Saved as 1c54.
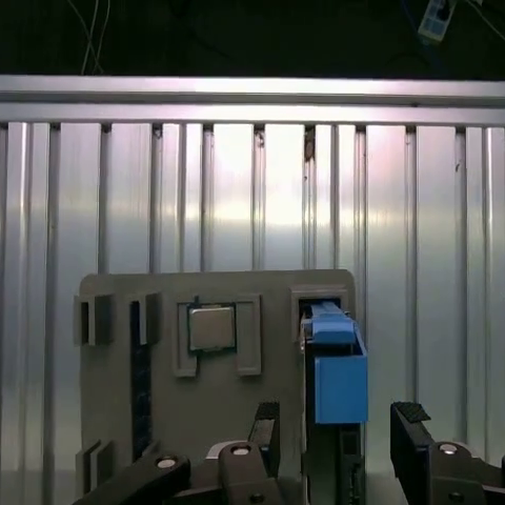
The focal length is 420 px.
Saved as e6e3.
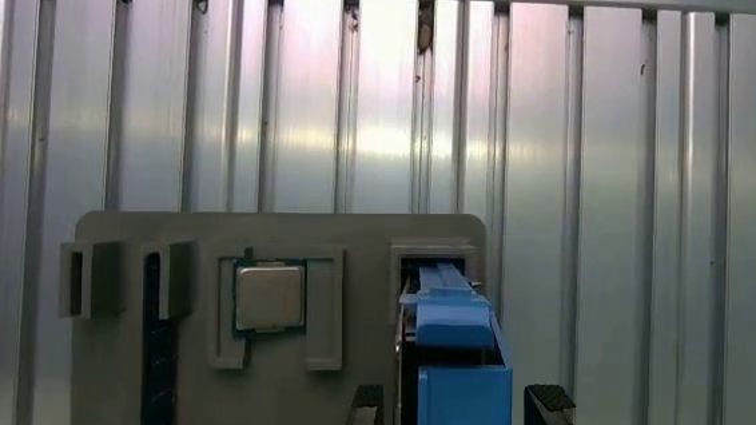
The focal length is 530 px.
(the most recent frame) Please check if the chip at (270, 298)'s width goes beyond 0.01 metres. yep
